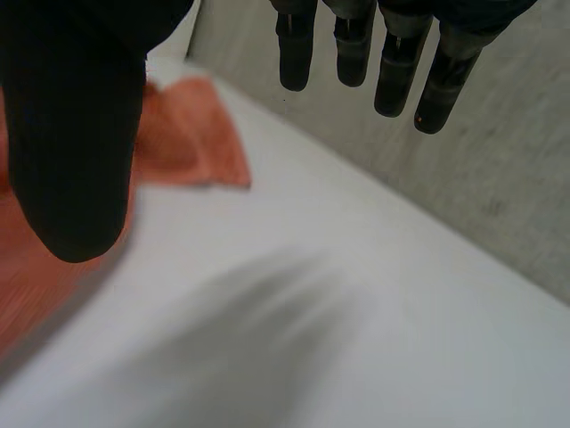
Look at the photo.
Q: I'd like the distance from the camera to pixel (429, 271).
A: 44 centimeters
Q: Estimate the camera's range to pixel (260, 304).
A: 28 centimeters
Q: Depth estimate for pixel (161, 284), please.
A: 26 centimeters
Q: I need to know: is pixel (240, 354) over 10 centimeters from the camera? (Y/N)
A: Y
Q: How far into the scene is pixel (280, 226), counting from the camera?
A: 38 centimeters
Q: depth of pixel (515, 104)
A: 54 centimeters
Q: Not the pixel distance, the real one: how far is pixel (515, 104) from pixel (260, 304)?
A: 51 centimeters
